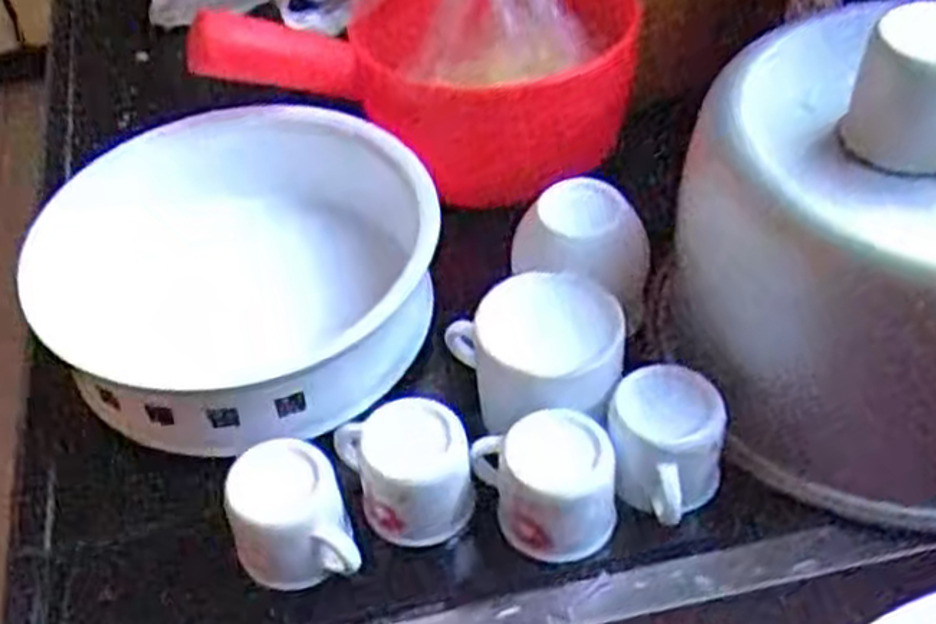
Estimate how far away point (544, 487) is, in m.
0.462
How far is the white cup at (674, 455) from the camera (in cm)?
48.4
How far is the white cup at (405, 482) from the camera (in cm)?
49.9
